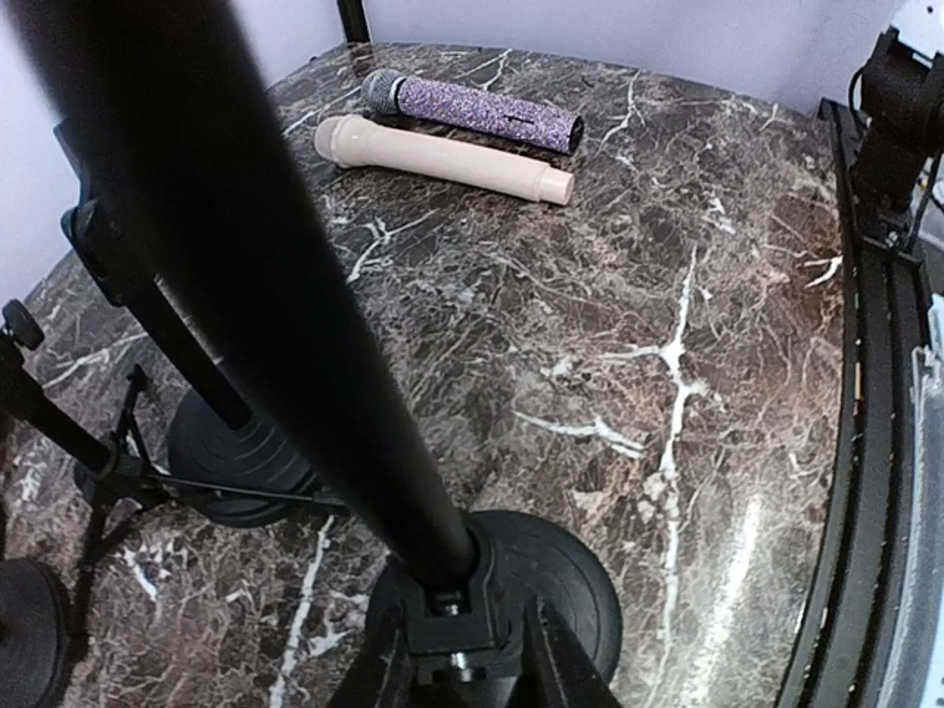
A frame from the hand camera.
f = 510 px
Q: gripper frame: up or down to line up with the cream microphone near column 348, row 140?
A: up
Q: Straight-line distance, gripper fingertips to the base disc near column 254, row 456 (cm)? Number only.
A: 19.0
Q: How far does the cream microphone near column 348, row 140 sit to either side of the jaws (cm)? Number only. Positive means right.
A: -10.0
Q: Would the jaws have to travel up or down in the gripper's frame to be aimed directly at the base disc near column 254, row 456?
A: down
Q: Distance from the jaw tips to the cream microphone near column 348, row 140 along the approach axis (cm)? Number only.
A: 37.7
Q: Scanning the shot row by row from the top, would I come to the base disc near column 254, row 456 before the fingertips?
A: yes
